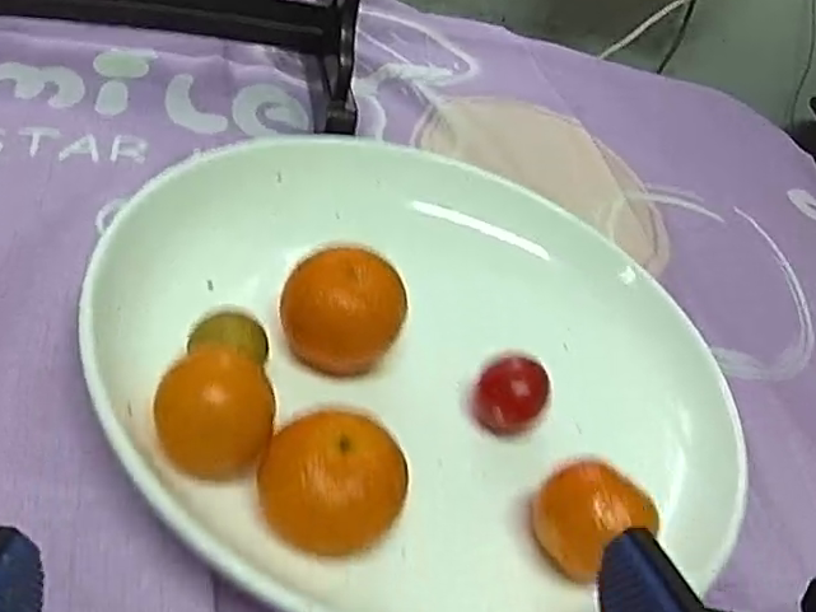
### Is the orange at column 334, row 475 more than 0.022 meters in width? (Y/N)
Y

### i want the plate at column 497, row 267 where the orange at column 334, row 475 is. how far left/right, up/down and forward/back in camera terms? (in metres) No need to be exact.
left: 0.08 meters, down: 0.07 meters and back: 0.14 meters

